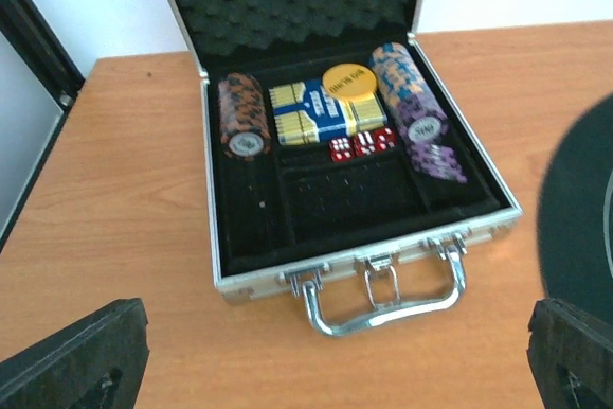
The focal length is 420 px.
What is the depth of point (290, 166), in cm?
33.5
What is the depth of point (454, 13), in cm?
44.2
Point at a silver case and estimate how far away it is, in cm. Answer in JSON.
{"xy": [356, 263], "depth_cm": 26.5}
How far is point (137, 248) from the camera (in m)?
0.305
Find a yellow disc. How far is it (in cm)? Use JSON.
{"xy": [348, 83], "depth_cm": 36.3}
